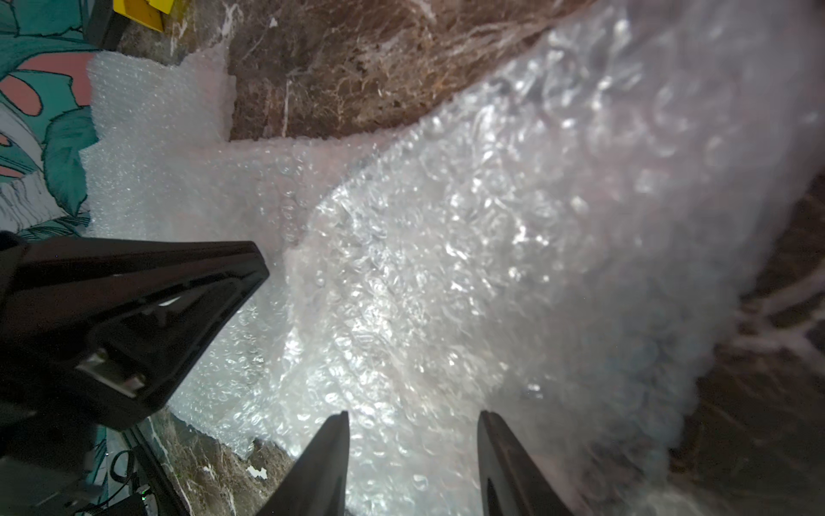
> Does reaching the bubble wrap @ [606, 149] mean moving the hand left or right?
Right, judging by the image.
> Quick check: fingertips to the bubble wrap @ [606, 149], along the approach axis, how far?
Roughly 1.4 inches ahead of the tips.
> Which direction, up or down in its own view, must the hand go to point right at the bubble wrap @ [606, 149]?
Up from the camera's view.
